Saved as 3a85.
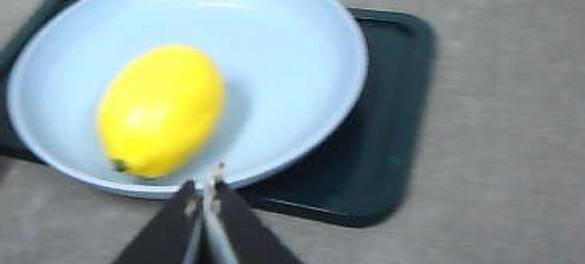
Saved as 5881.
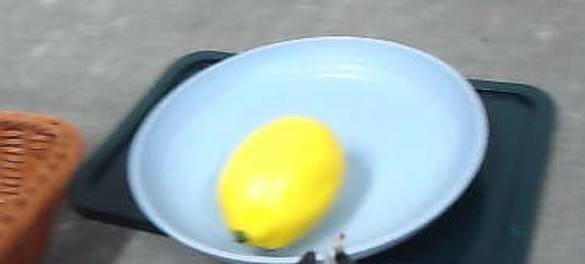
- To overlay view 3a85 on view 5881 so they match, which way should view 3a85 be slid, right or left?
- right
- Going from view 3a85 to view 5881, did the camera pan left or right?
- left
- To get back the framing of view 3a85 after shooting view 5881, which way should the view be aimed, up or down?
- down
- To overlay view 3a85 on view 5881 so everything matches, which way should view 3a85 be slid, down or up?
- down
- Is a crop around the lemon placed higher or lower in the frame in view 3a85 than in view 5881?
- higher
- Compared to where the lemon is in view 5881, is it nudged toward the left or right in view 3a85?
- left
